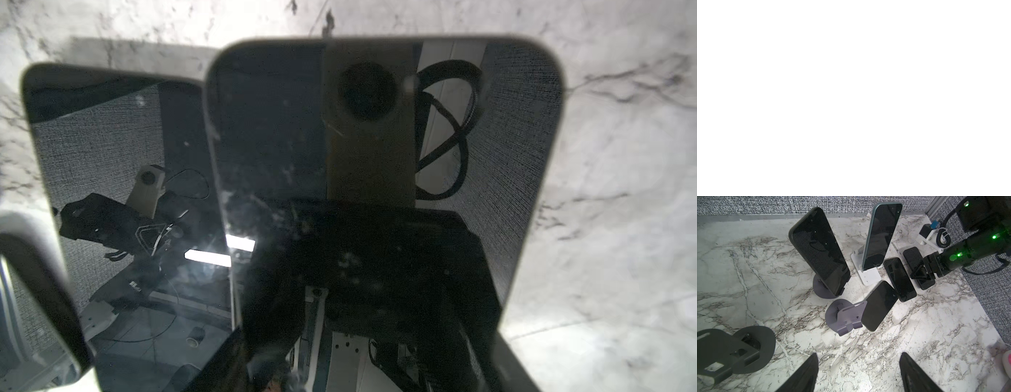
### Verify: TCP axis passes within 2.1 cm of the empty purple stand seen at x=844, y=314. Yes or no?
no

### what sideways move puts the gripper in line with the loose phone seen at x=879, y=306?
6.4 cm right

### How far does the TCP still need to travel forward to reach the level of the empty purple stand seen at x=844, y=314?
10.3 cm

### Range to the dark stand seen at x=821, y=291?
29.4 cm

